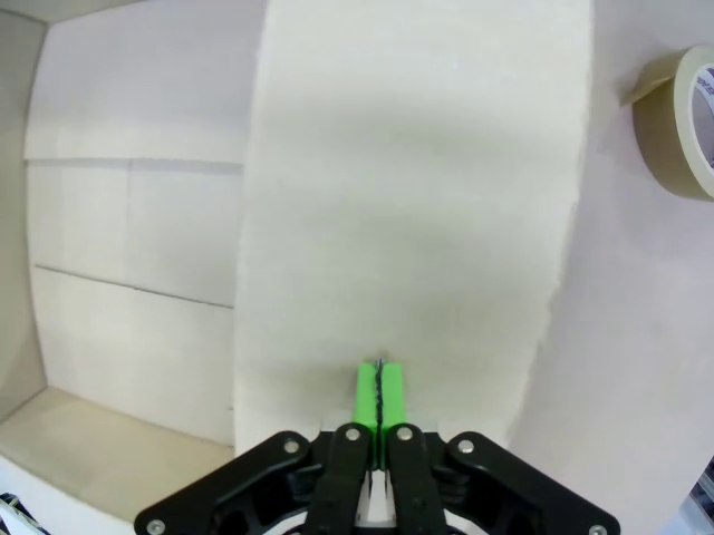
Checking: how far is the spot at pixel [134, 69] from the spot at pixel [301, 58]? Use centimeters. Roughly is fine. Digits only. 18
What's the as-the-crow-flies distance from the spot at pixel [630, 93] to the spot at pixel [343, 518]? Use centimeters. Roughly is fine. Digits only. 30
i need the depth for the spot at pixel [639, 80]
Use centimeters. Roughly is fine. Digits only. 20
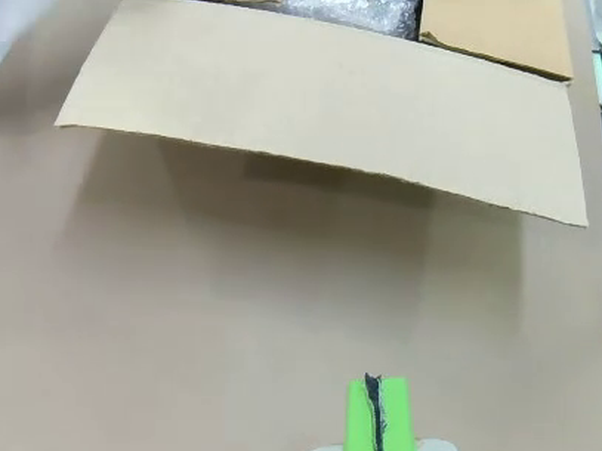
Checking: how far is the spot at pixel [195, 429] from the spot at pixel [268, 79]? Use centimeters. Roughly is fine. Digits only. 23
What's the as-the-crow-flies distance from the spot at pixel [286, 204] to the spot at pixel [256, 90]? Use centimeters. Roughly is fine. Digits only. 11
i need the depth for the spot at pixel [268, 79]
Use centimeters. Roughly is fine. Digits only. 33
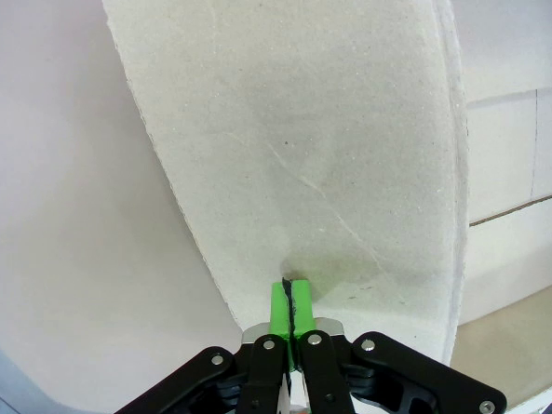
Checking: how far is the spot at pixel [328, 36] from the spot at pixel [208, 69]? Use centimeters. Roughly is fine. Digits only. 4
What's the as-the-crow-flies distance from the spot at pixel [302, 297] to the spot at pixel [356, 134]? Use centimeters. Roughly is fine. Digits only. 7
i need the depth for the spot at pixel [356, 134]
Use centimeters. Roughly is fine. Digits only. 10
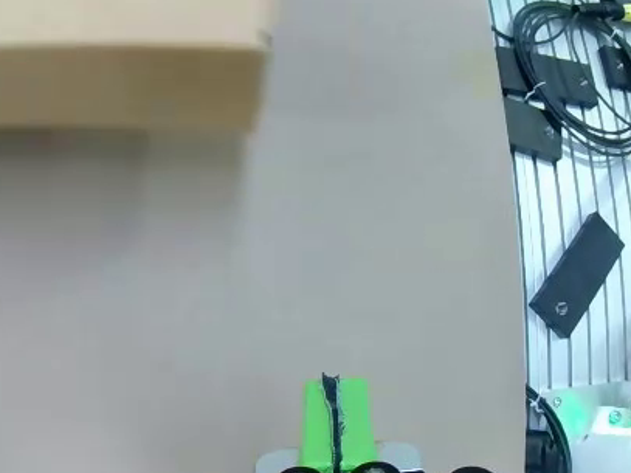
Checking: how far is the spot at pixel [586, 365] from the spot at pixel [36, 292]? Use centimeters. Roughly is fine. Digits only. 58
What's the as-the-crow-flies distance from the spot at pixel [517, 298] to the spot at pixel [506, 160]? Use centimeters. Roughly is fine. Digits only. 12
i need the depth for the spot at pixel [448, 352]
Use centimeters. Roughly is fine. Digits only. 41
